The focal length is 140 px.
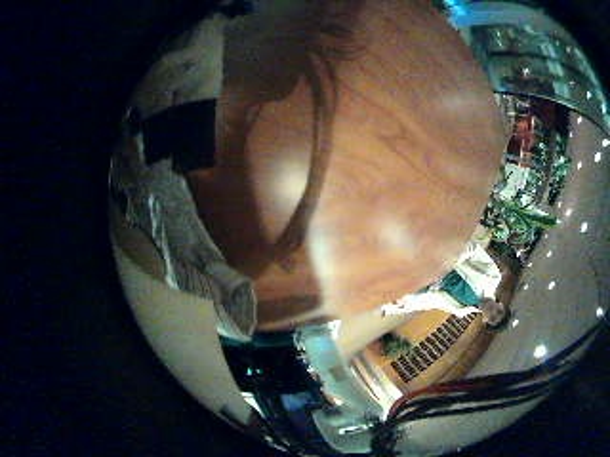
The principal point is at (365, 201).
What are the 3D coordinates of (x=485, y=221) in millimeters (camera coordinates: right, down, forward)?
(921, 160, 895)

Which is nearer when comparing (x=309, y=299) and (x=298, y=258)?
(x=298, y=258)

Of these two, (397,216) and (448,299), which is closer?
(397,216)

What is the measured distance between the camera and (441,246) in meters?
0.326

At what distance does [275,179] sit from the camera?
0.104 metres

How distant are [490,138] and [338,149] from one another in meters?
0.404

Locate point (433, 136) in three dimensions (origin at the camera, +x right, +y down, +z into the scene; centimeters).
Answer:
(9.1, -8.7, 17.0)

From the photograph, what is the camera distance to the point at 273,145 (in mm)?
93

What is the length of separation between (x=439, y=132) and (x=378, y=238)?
0.171m

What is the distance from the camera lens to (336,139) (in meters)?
0.116

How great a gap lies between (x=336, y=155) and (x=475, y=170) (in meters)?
0.324

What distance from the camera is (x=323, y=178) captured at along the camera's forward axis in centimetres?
12.3

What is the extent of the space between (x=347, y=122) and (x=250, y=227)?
127 mm

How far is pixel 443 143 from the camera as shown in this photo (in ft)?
0.609

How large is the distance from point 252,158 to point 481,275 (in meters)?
1.140

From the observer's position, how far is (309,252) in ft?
0.477

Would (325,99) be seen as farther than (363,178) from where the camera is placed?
No

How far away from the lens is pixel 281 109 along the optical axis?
0.085 meters

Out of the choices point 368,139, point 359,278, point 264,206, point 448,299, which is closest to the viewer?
point 264,206

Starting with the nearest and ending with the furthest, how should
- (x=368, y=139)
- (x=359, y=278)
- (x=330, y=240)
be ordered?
(x=368, y=139) → (x=330, y=240) → (x=359, y=278)

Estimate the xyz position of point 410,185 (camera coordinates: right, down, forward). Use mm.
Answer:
(59, -20, 183)

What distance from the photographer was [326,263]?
0.163 meters

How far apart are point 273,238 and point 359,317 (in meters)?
2.570
